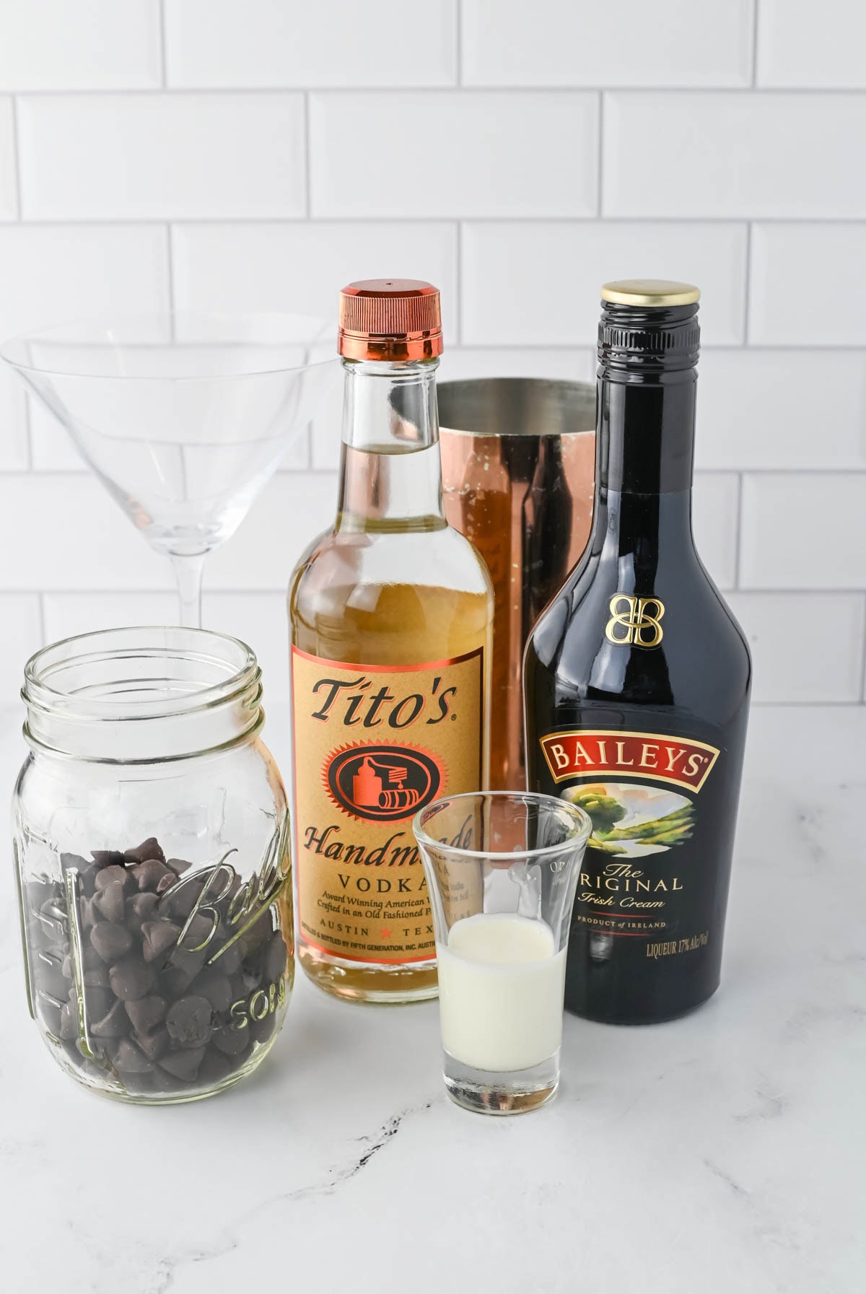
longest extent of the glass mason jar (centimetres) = 14
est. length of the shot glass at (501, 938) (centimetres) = 9
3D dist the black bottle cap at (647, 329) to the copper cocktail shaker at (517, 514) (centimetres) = 13
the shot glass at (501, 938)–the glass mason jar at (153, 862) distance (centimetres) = 10
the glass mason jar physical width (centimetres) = 8
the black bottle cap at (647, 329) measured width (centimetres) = 3
